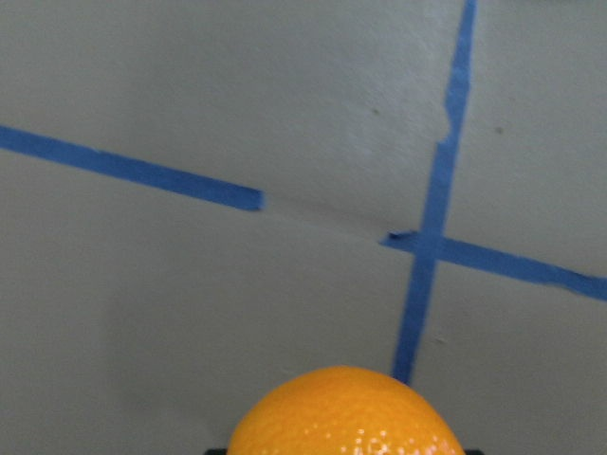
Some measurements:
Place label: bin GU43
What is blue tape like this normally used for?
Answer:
It is normally used for marking lines or masking off areas.
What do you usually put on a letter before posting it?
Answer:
A postage stamp
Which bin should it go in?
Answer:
It should go in bin GU43.
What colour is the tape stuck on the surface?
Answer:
Blue
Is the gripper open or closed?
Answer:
Open, around a round object
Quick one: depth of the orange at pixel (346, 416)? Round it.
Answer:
13 centimeters.
